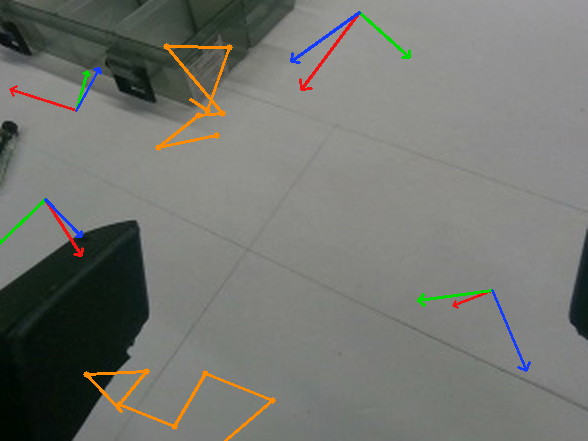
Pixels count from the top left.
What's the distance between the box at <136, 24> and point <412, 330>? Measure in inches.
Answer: 9.2 inches
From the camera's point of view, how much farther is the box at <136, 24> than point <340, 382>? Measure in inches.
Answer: 3.5 inches
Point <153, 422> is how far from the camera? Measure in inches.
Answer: 6.9 inches
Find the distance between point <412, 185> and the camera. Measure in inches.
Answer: 8.8 inches
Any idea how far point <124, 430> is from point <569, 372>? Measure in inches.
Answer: 7.0 inches
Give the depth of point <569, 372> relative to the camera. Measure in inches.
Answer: 6.6 inches
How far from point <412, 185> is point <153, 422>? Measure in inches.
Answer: 6.3 inches
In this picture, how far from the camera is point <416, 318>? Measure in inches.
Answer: 7.3 inches
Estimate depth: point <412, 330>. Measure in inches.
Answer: 7.2 inches
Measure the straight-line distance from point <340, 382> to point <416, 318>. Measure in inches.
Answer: 1.7 inches
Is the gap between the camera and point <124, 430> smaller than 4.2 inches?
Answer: No
